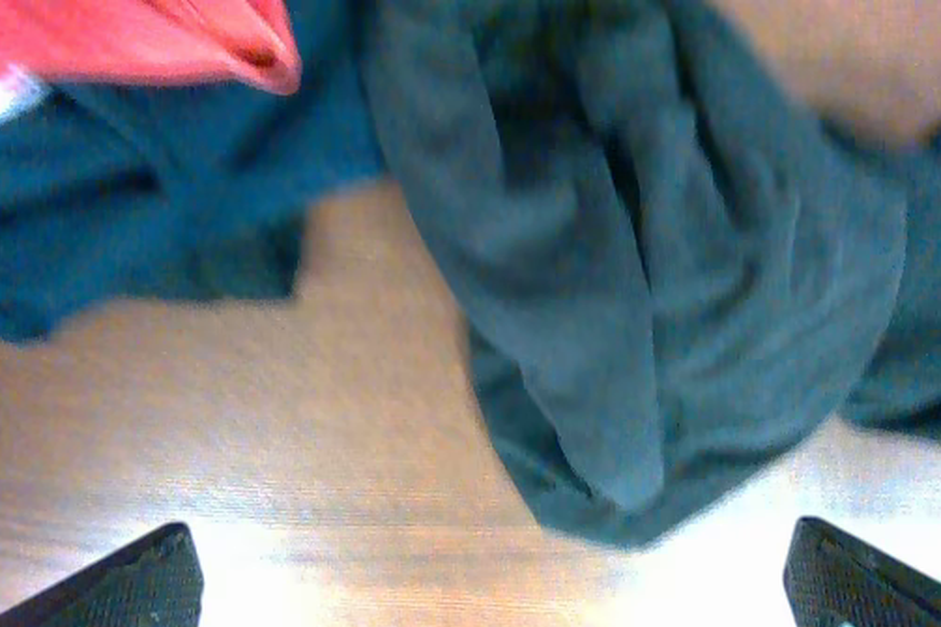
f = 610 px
Please give the horizontal and the vertical move that line up the jaws with the cloth @ (x=94, y=204). No need to be exact.
Answer: left by 16 centimeters and up by 2 centimeters
Please estimate how far the cloth @ (x=94, y=204) lies ahead of the gripper tips along its pointing axis. No need to be exact.
Answer: 16 centimeters
If you want to line up with the fabric @ (x=111, y=40), is it a left or a right move?
Answer: left
how far do I still have to push forward to be even with the fabric @ (x=111, y=40)
No need to be exact.
Answer: 14 centimeters
